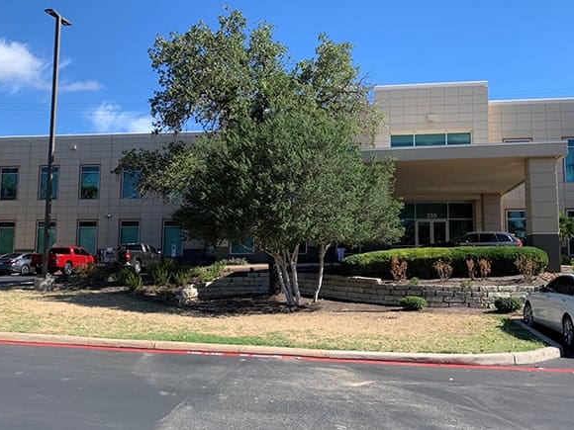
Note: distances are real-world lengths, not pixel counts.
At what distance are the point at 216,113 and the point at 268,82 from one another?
276cm

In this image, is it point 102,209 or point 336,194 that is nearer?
point 336,194

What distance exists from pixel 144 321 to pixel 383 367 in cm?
676

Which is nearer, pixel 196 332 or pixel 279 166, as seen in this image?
pixel 196 332

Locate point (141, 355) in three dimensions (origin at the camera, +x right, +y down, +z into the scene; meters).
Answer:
(-2.52, 2.43, 9.27)

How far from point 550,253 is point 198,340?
13568 millimetres

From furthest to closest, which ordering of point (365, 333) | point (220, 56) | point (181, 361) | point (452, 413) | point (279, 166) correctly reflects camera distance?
point (220, 56) > point (279, 166) > point (365, 333) > point (181, 361) > point (452, 413)

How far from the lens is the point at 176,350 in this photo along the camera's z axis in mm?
9795

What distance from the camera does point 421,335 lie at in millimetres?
10996

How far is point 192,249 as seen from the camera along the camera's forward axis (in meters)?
34.4

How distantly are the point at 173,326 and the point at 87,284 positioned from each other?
10.0 m

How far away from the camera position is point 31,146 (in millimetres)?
37732

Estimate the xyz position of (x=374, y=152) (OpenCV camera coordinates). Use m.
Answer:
(3.26, -2.32, 19.42)

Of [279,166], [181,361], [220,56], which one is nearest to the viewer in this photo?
[181,361]

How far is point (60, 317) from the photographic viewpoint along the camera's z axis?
13.3 m

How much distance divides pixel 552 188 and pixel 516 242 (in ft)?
10.7

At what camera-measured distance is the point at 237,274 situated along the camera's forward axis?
69.2ft

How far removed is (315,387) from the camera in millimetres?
7029

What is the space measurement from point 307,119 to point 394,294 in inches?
241

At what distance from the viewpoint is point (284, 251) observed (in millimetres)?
16168

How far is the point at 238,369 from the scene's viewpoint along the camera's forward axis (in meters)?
8.20

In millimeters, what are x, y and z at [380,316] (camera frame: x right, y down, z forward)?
(2490, 2713, 13902)

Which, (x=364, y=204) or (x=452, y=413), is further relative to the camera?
(x=364, y=204)
